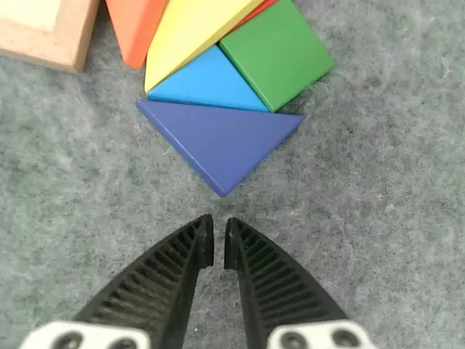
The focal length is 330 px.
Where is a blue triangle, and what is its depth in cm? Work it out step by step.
Position in the image: (223, 142)
Edge pixels: (211, 187), (219, 108)
Apparent size = √((219 − 211)² + (187 − 108)²) = 79 px
True size ≈ 3.0 cm
Distance from the camera = focal length × true size ÷ apparent size = 330 × 3.0 ÷ 79 = 12.5 cm
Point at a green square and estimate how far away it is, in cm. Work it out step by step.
Position in the image: (275, 50)
Edge pixels: (252, 19), (304, 88)
Apparent size = √((304 − 252)² + (88 − 19)²) = 86 px
True size ≈ 3.5 cm
Distance from the camera = focal length × true size ÷ apparent size = 330 × 3.5 ÷ 86 = 13.4 cm
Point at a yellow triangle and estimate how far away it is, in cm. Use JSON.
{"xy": [192, 25], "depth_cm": 11.4}
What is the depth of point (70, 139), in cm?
12.4
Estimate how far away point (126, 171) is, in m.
0.128
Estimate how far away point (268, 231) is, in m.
0.138
